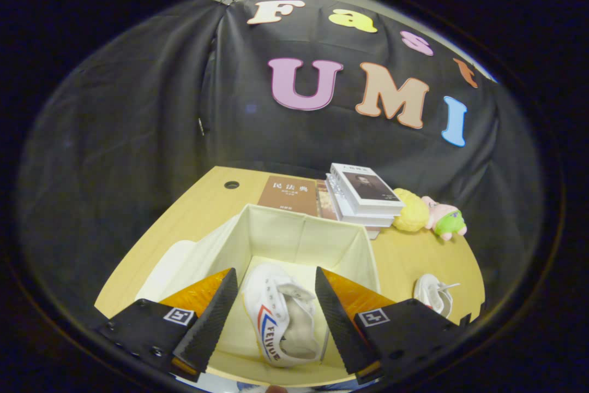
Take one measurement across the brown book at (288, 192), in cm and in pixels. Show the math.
Physical size ≈ 16.2 cm
Opposite edges: (264, 188), (316, 198)
Size in the image = √((316 − 264)² + (198 − 188)²) = 53 px
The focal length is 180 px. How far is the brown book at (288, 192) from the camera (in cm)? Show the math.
Depth = focal length × physical size ÷ size in the image = 180 × 16.2 ÷ 53 = 55.0 cm
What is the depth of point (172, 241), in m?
0.37
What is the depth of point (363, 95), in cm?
58.8
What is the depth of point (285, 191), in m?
0.55
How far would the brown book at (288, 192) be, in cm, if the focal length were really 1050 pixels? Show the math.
Depth = focal length × physical size ÷ size in the image = 1050 × 16.2 ÷ 53 = 320.9 cm
